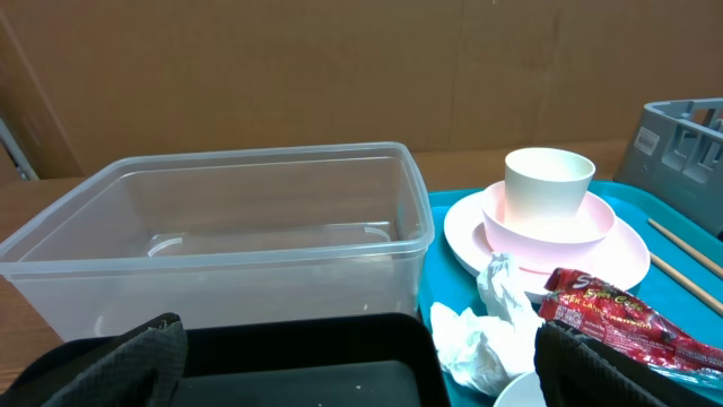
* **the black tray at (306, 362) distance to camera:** 10.7 in.
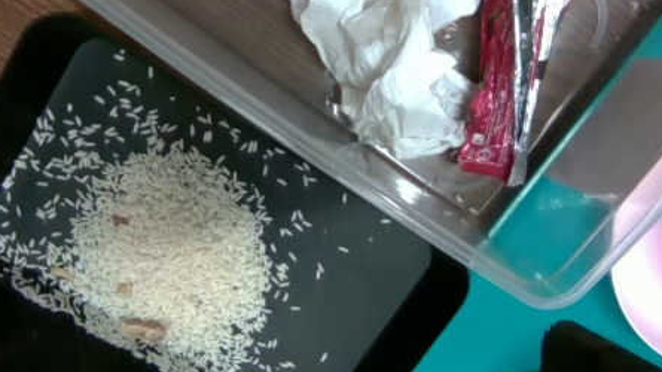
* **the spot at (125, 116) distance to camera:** 10.9 in.
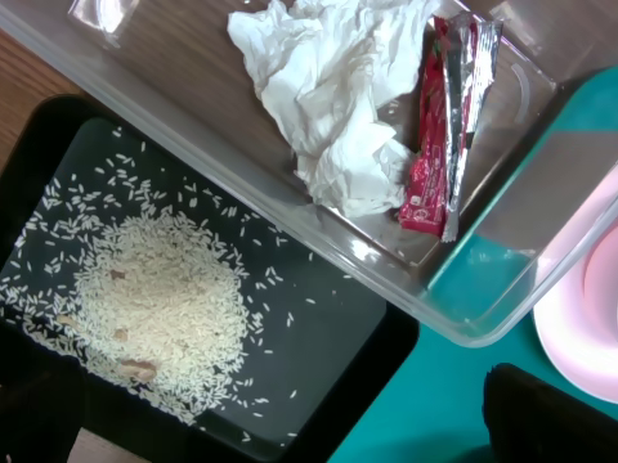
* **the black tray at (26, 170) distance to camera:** 10.0 in.
